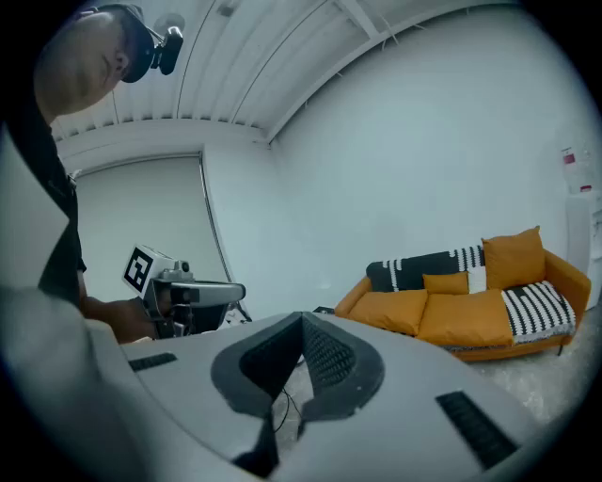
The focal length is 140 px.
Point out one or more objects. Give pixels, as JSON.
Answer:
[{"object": "sofa", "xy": [555, 274]}]

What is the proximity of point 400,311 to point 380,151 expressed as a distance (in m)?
1.319

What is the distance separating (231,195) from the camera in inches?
58.14

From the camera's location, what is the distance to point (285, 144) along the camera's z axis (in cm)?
187.2

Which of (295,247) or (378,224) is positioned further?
(295,247)

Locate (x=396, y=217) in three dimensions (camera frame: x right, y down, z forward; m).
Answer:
(0.853, -0.206, 1.136)

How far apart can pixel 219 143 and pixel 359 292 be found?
2.311 m

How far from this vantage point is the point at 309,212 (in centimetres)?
181.8

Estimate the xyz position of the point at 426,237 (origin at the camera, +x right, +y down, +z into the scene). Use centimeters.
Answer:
(105.7, -2.5, 97.6)

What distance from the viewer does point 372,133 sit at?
1.084 meters

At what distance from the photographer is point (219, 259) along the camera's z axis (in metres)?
1.499

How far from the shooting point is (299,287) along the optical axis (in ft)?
6.054

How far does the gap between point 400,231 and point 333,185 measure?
84.5 cm

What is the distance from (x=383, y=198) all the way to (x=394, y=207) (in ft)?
0.447

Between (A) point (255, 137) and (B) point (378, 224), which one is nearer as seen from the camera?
(B) point (378, 224)

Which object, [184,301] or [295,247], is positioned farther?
[295,247]

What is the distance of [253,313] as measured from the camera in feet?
4.588

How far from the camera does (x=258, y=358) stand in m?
0.056
